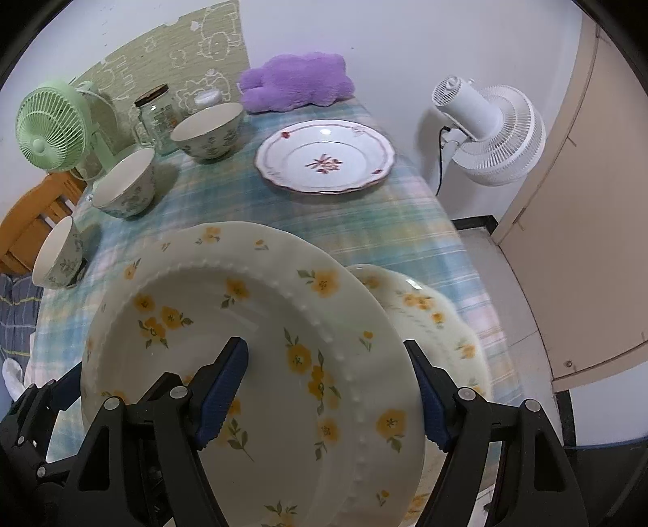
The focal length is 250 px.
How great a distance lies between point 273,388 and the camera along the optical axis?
11.2 cm

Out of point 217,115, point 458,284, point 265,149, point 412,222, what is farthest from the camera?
point 217,115

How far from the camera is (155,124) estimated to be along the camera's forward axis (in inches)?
12.55

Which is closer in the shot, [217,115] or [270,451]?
[270,451]

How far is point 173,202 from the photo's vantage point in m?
0.31

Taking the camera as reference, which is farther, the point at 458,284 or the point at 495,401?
the point at 458,284

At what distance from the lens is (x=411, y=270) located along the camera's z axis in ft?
0.76

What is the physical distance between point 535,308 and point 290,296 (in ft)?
4.28

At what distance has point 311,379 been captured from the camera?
10.5 cm

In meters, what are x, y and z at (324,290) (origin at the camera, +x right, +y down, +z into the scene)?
(0.001, 0.005, 0.101)

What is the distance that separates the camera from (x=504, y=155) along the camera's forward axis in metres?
0.38

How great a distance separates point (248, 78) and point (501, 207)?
121.2 centimetres

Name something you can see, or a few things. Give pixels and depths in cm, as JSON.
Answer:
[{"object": "scalloped plate", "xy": [438, 320], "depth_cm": 18.0}]

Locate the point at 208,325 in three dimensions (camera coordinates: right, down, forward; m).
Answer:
(-0.063, 0.027, 0.127)

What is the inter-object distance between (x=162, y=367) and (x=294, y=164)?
0.941 feet

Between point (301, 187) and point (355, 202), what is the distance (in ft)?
0.22

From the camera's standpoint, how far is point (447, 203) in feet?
3.10

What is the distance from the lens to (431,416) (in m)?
0.07
